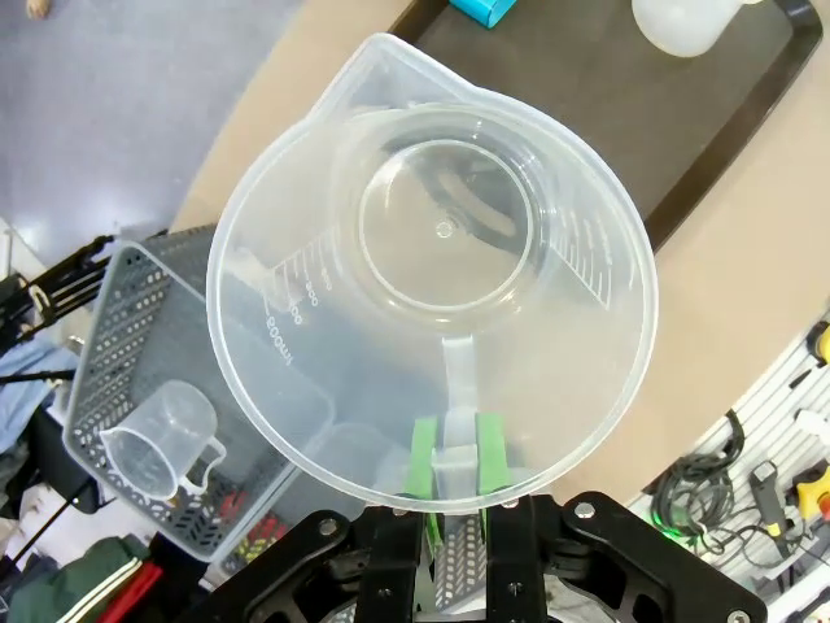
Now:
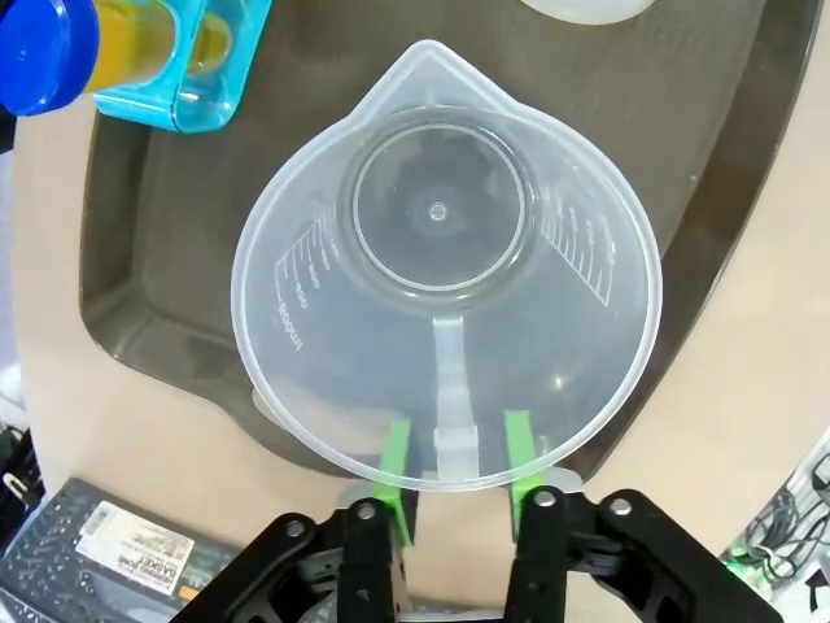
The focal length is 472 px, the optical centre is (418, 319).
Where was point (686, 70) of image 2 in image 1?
[715, 90]
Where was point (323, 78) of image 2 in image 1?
[546, 26]
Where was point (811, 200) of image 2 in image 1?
[774, 188]
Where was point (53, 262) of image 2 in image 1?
[323, 52]
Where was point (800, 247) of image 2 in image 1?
[763, 213]
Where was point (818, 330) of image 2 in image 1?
[770, 279]
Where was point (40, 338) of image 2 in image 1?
[273, 98]
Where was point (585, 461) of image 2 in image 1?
hidden
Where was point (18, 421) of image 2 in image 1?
[31, 266]
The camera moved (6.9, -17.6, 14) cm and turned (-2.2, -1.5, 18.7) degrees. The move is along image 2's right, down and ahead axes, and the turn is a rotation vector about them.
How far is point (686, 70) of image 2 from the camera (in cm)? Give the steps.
Same point in image 1: (715, 90)
Lens distortion: too large to triangulate
Depth by eye: about 16.9 cm
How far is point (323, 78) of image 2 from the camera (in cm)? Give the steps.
Same point in image 1: (546, 26)
Lens distortion: too large to triangulate
Depth by eye: about 17.7 cm
